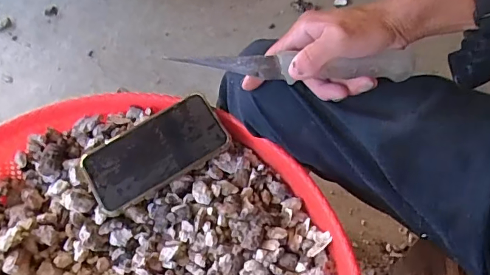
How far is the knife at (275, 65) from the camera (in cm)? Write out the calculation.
Opposite edges: (170, 61), (412, 54)
Actual size across the line of sight ~ 21.5 cm
Size in pixels = sqrt((412 - 170)**2 + (61 - 54)**2) = 242 px
Focal length ~ 440 px
Distance = focal length * actual size / size in pixels = 440 * 21.5 / 242 = 39.1 cm
